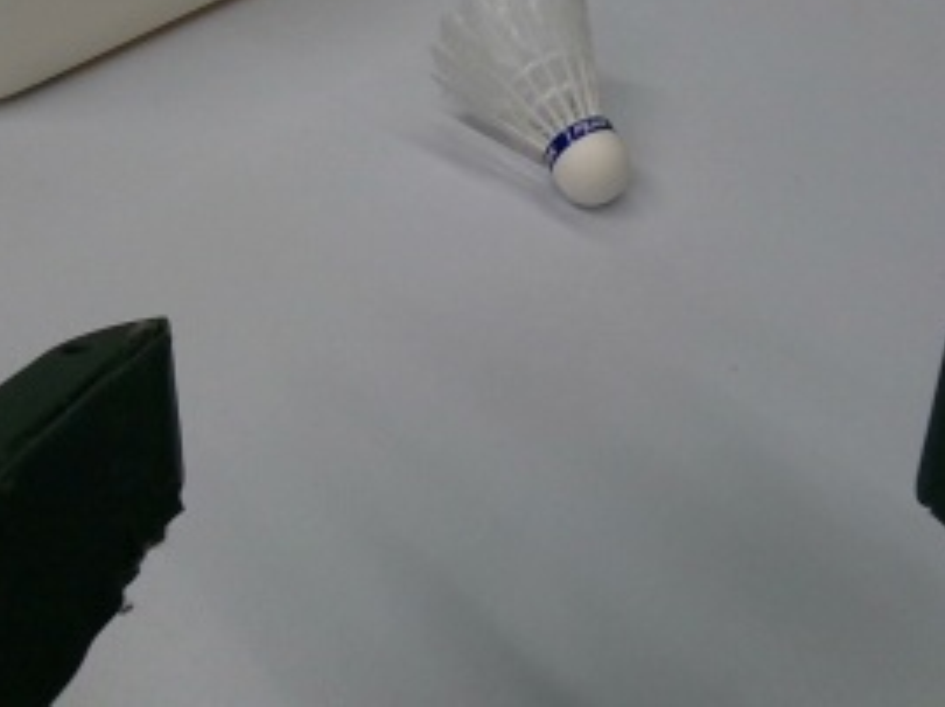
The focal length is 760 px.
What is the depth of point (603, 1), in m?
0.353
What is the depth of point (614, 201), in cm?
25.2
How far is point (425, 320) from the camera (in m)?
0.226
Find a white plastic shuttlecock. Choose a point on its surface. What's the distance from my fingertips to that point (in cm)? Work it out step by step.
Where the fingertips would meet: at (531, 331), depth: about 11.2 cm
White plastic shuttlecock: at (516, 64), depth: about 25.3 cm
Ahead = object depth - fingertip depth = 25.3 - 11.2 = 14.1 cm
Right of the fingertips: about 0.6 cm
Down from the fingertips: about -8.0 cm
Total distance = sqrt(ahead^2 + right^2 + down^2) = sqrt(14.1^2 + 0.6^2 + (-8.0)^2) = 16.2 cm
